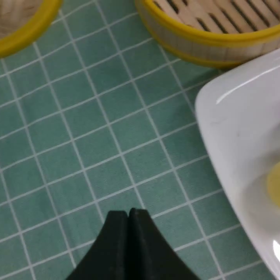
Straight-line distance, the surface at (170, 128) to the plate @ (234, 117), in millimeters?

70 mm

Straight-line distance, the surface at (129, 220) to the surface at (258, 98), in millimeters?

323 mm

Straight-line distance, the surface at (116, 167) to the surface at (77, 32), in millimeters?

184 mm

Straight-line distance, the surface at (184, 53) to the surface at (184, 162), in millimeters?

125 mm

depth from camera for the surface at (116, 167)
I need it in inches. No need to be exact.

16 in

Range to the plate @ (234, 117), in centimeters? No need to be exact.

39 cm

